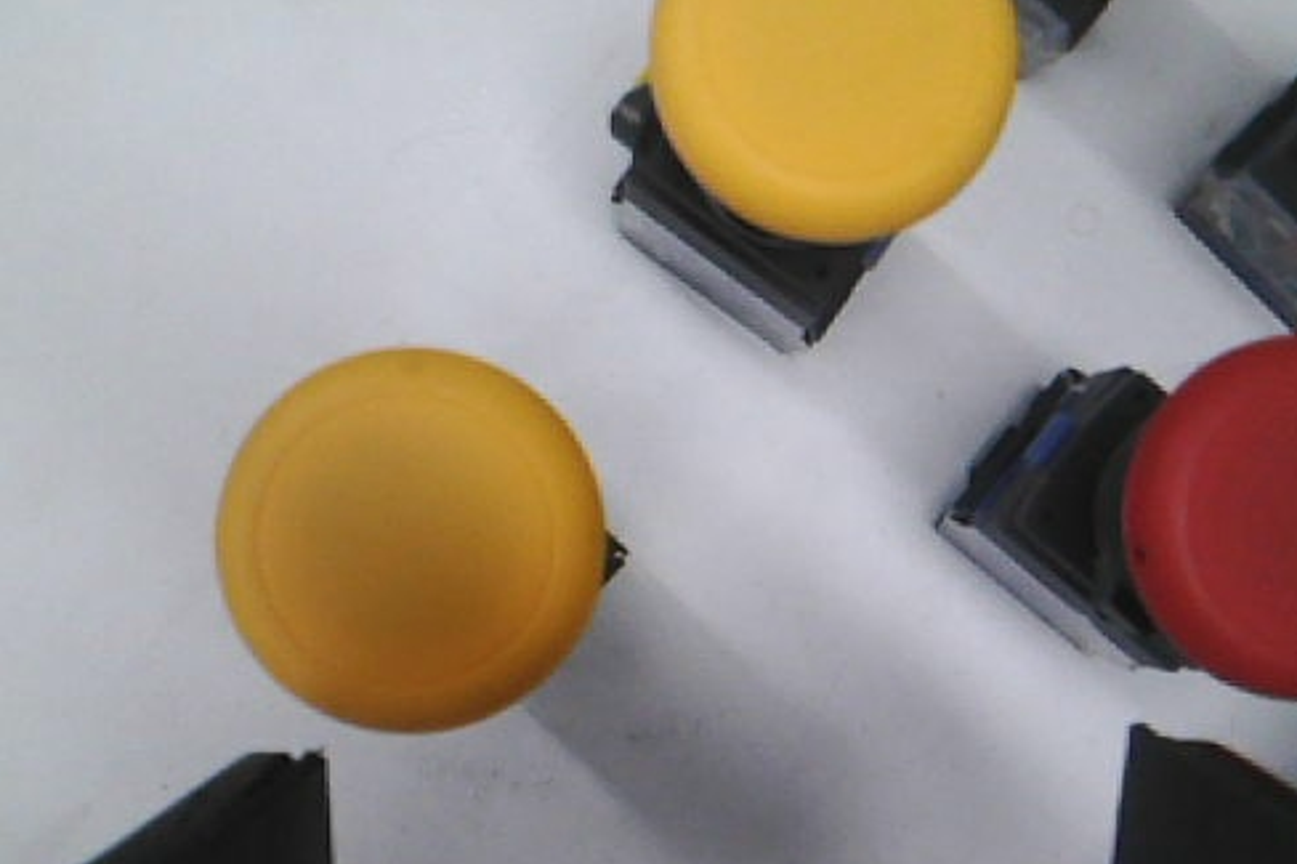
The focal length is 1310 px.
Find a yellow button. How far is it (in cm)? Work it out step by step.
Position in the image: (410, 511)
Endpoints: (219, 539), (604, 539)
Size in pixels = 604 - 219 = 385 px
Real size ≈ 3.8 cm
Depth = focal length · real size / size in pixels = 1310 · 3.8 / 385 = 12.9 cm
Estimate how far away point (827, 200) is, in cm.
13.6
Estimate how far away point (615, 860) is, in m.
0.208
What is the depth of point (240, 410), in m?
0.203
